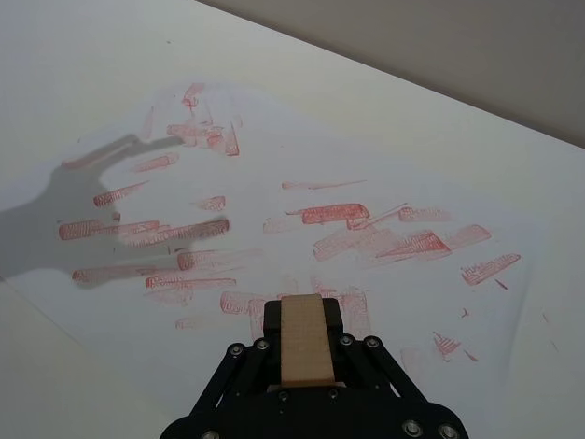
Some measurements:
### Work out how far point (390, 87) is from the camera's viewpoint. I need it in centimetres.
It's about 31.9 centimeters away.

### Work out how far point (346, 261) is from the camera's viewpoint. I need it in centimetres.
It's about 21.1 centimeters away.

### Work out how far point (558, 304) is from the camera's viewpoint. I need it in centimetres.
It's about 20.2 centimeters away.

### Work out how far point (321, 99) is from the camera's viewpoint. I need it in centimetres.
It's about 30.3 centimeters away.

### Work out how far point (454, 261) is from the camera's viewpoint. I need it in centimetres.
It's about 21.6 centimeters away.

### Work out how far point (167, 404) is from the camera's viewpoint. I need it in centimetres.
It's about 16.9 centimeters away.

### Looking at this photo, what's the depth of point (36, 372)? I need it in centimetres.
17.5 centimeters or so.

